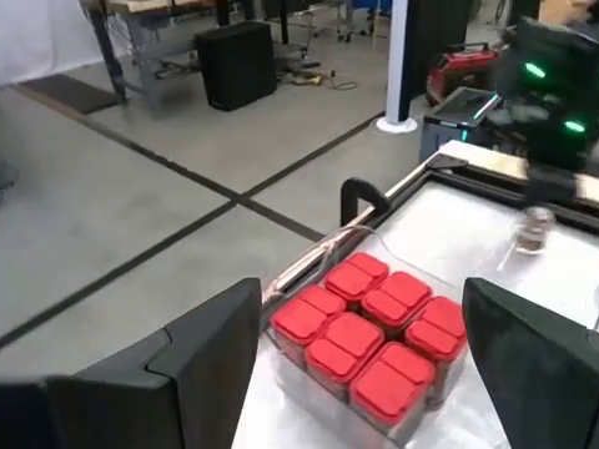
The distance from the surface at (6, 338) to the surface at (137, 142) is 5.9 feet.
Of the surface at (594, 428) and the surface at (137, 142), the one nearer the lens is the surface at (594, 428).
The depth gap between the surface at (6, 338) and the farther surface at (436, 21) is 4.4 feet.
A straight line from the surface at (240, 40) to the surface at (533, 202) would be 10.9 feet long.
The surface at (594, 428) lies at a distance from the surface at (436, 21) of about 11.4 feet.
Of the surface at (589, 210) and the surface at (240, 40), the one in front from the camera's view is the surface at (589, 210).
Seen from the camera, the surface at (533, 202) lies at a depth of 1.7 feet.
